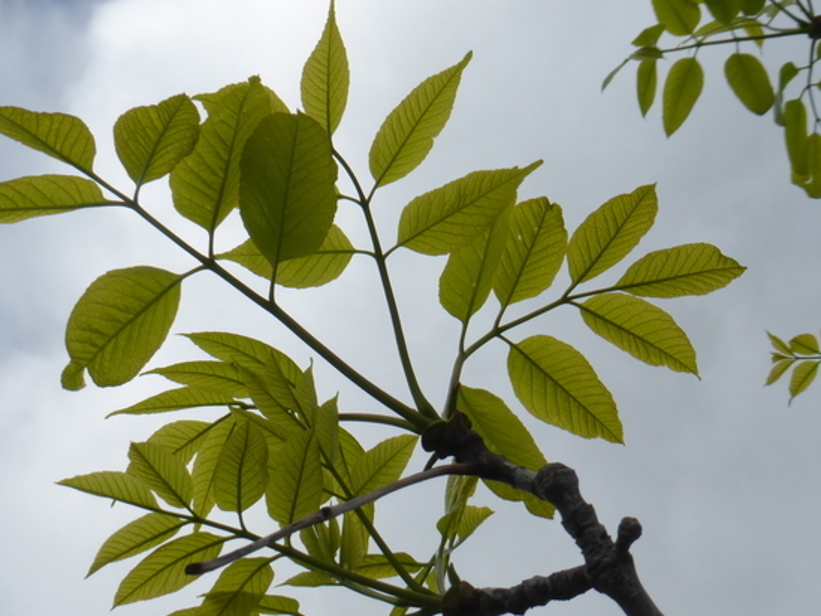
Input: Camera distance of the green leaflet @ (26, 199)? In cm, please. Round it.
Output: 46 cm
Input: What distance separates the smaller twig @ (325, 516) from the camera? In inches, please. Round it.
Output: 14 in
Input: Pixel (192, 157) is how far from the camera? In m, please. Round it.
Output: 0.45 m
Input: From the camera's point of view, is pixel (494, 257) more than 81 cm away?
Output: No
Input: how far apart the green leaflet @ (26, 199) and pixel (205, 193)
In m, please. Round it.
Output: 0.08 m
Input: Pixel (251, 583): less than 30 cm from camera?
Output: No
